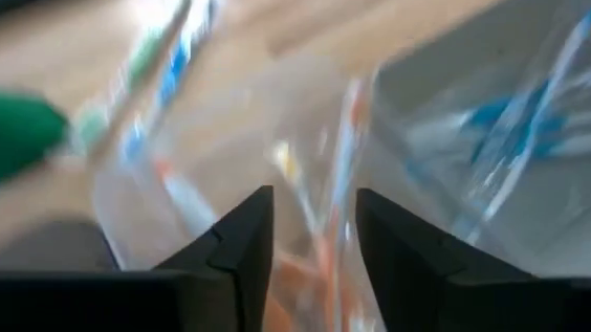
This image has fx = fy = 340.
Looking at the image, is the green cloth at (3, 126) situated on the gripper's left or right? left
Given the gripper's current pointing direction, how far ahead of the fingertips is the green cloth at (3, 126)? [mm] 133
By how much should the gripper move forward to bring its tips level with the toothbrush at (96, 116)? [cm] 15.8
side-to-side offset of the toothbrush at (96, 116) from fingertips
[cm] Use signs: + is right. -15.5
